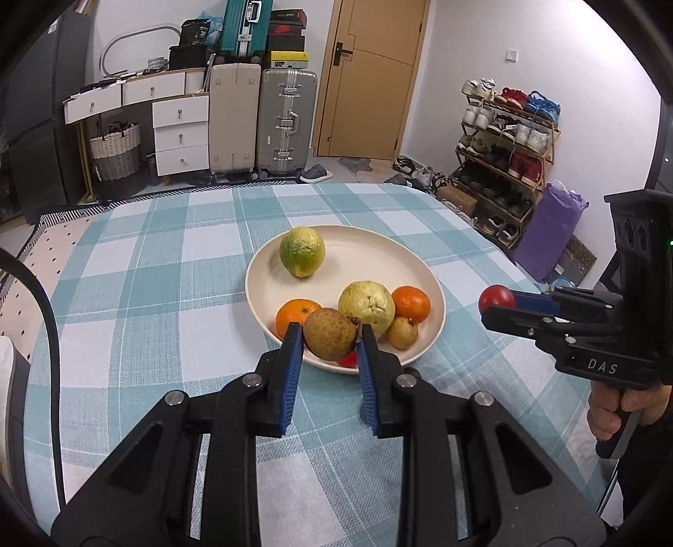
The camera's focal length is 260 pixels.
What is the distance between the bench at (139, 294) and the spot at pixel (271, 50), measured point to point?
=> 1717 millimetres
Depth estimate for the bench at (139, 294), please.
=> 226 millimetres
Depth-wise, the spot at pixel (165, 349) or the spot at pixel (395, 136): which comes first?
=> the spot at pixel (165, 349)
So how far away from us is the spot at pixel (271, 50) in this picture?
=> 1208 millimetres
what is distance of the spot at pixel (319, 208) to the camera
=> 433 millimetres
